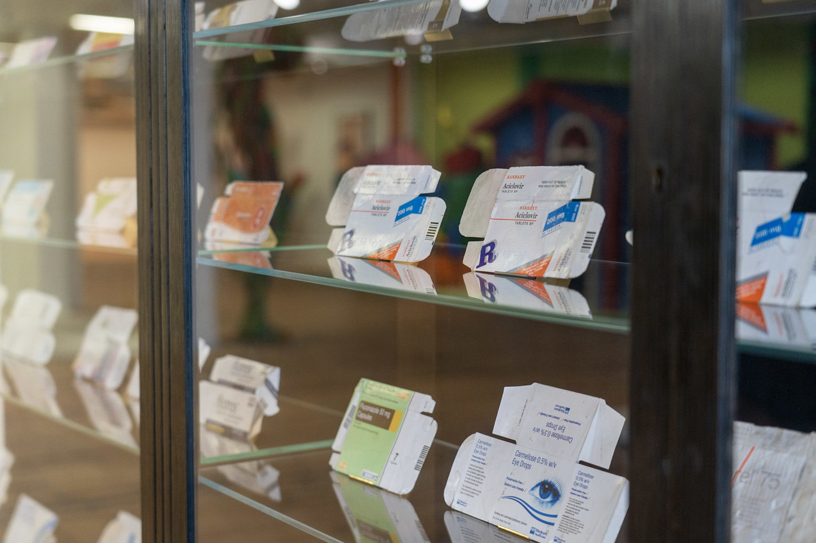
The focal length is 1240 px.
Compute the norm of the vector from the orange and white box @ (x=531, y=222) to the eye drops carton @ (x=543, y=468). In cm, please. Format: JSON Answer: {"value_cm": 22.3}
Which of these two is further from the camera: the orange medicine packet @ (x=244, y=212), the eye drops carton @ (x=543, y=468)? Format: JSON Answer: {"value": "orange medicine packet"}
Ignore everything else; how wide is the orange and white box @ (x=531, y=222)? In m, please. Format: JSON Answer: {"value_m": 0.132}
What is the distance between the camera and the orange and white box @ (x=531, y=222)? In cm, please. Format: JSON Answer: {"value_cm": 111.8}
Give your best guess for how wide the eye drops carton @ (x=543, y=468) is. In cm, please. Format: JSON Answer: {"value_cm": 15.8}
